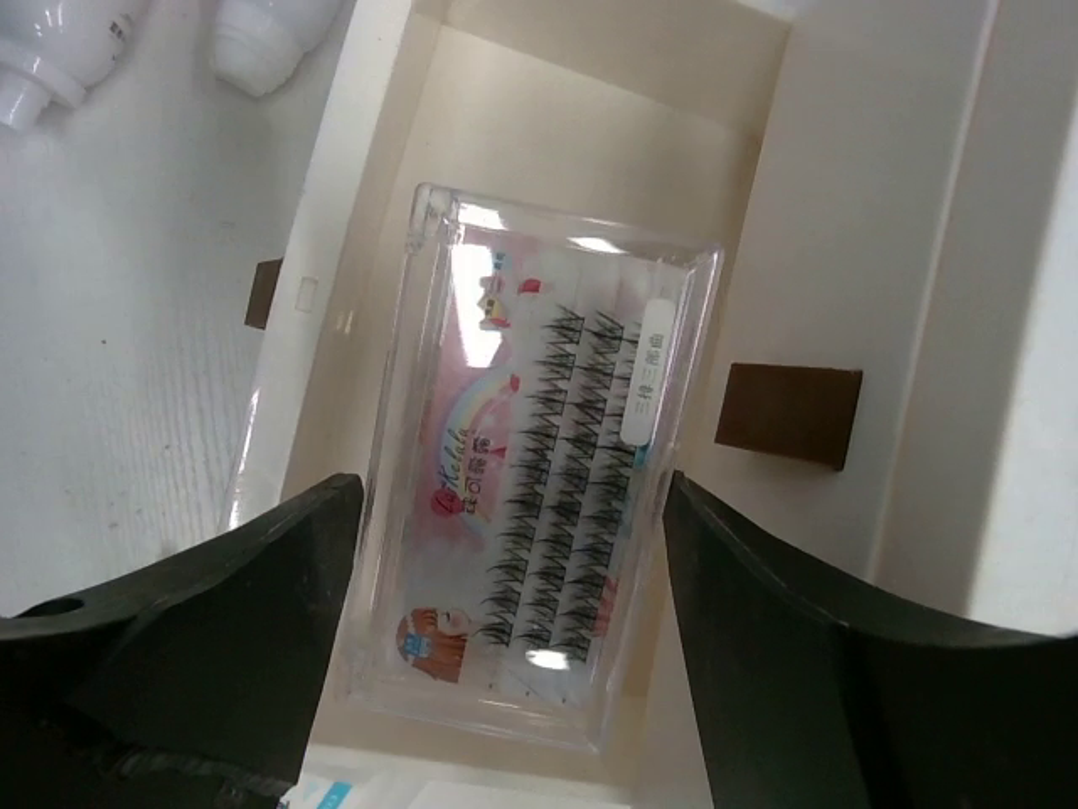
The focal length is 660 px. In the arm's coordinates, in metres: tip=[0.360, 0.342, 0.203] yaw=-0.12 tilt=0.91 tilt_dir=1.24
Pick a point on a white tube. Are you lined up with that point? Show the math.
White tube: at (61, 46)
Where the gripper would land if lowered straight down: (432, 446)
Gap right in the picture ≈ -0.146 m
Gap up in the picture ≈ 0.157 m
Picture right, in the arm's axes = (cos(yaw), sin(yaw)) = (cos(-0.12), sin(-0.12)) = (0.993, -0.120)
Picture up, in the arm's axes = (-sin(yaw), cos(yaw)) = (0.120, 0.993)
Move = gap right × picture right + gap up × picture up = -0.146 × (0.993, -0.120) + 0.157 × (0.120, 0.993) = (-0.126, 0.173) m
New position = tip + move = (0.360, 0.342) + (-0.126, 0.173) = (0.234, 0.515) m
Length of the move = √((-0.126)² + 0.173²) = 0.214 m
Lined up (within 0.02 m)? 0.214 ≥ 0.02, so no
